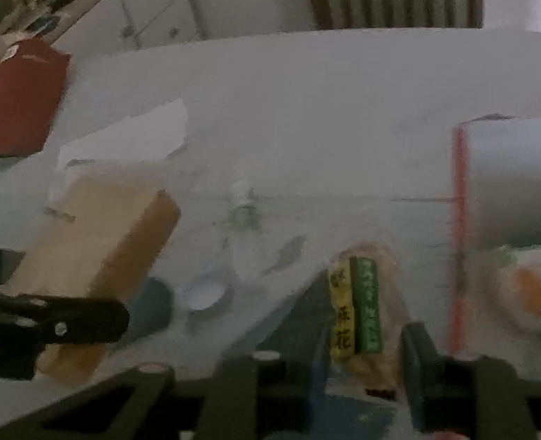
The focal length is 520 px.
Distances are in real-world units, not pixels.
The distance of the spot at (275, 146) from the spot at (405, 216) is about 6.2 inches.
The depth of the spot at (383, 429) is 11.1 inches.
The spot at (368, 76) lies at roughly 21.2 inches from the camera.
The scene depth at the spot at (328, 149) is 18.5 inches.
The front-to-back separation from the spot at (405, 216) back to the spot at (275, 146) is 4.1 inches.
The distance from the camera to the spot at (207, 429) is 2.8 inches.
